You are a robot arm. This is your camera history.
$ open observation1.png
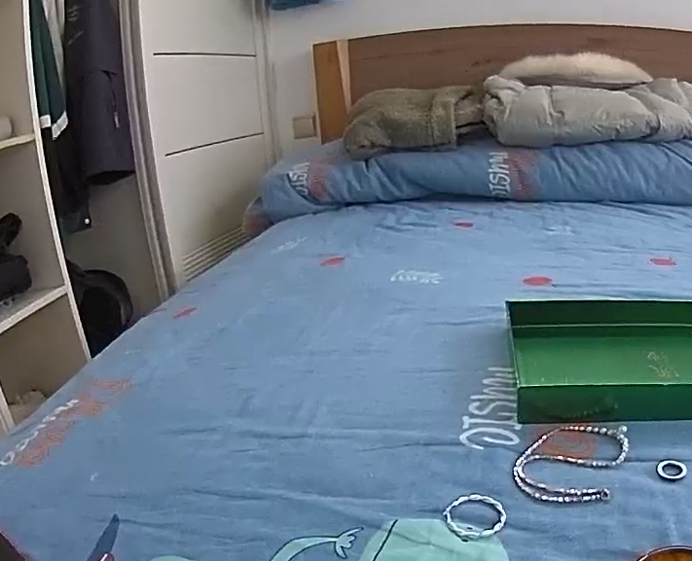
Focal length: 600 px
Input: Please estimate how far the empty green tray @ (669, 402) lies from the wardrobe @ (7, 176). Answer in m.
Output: Approximately 1.458 metres
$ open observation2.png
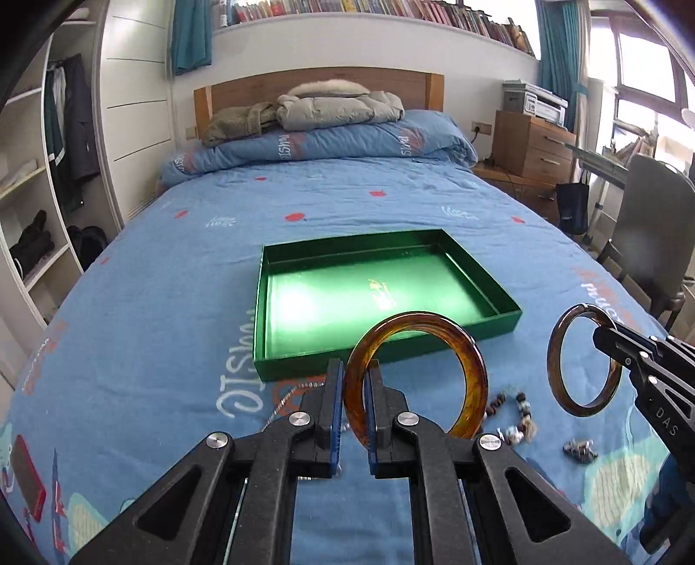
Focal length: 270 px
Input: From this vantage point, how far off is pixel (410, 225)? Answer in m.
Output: Approximately 0.528 metres
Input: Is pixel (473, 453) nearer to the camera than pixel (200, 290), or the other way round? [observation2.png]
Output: Pixel (473, 453)
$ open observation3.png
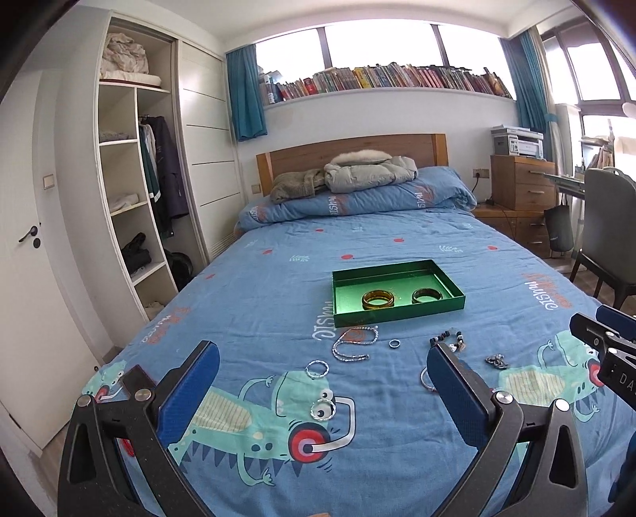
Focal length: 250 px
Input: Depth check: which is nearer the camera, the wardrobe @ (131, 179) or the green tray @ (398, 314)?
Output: The green tray
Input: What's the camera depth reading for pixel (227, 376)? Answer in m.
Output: Approximately 0.424 metres
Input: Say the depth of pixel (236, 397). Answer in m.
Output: Approximately 0.376 metres
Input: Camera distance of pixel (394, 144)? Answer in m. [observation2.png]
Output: Approximately 1.078 metres
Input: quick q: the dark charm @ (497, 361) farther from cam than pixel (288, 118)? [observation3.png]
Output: No
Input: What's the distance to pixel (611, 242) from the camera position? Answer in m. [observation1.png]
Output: Approximately 1.027 metres
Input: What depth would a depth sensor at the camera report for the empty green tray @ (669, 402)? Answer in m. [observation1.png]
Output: Approximately 0.435 metres
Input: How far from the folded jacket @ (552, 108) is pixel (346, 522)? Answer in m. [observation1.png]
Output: Approximately 1.299 metres
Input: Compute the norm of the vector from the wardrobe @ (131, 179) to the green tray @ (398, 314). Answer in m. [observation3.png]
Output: Approximately 1.505 metres
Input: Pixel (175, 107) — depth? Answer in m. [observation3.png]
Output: Approximately 1.141 metres
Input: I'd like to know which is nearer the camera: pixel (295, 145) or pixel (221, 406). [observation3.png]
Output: Pixel (221, 406)
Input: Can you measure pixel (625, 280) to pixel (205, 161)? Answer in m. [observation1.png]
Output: Approximately 1.384 metres
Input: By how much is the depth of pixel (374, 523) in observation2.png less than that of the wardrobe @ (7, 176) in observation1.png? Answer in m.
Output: 1.156 metres
